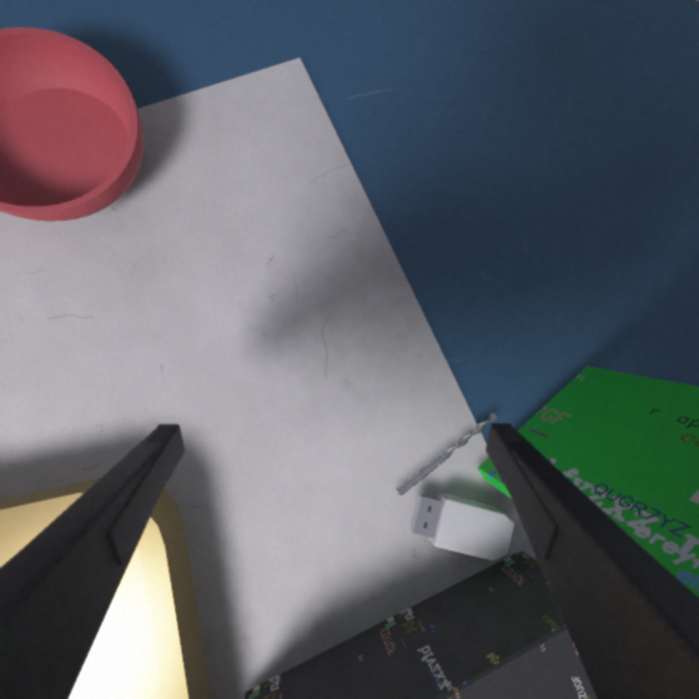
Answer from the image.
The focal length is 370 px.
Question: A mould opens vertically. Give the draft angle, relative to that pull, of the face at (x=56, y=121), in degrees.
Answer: Approx. 90 deg

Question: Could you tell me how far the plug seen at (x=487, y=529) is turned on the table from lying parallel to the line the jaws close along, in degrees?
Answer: Approx. 16 deg

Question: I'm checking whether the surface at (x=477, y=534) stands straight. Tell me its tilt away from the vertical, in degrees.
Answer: Approx. 90 deg

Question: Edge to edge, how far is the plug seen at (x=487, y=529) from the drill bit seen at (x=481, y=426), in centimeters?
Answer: Approx. 0.4 cm

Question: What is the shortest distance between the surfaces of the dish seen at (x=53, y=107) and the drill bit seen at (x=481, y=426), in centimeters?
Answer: Approx. 14.7 cm

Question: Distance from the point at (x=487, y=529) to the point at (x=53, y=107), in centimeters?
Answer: Approx. 22.6 cm

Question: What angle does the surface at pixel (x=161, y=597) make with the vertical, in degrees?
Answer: Approx. 90 deg

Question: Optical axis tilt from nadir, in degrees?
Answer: Approx. 10 deg

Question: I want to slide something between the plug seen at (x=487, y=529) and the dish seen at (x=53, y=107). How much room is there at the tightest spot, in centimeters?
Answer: Approx. 15.5 cm

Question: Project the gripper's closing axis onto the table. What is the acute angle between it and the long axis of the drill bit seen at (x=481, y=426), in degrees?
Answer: Approx. 35 deg

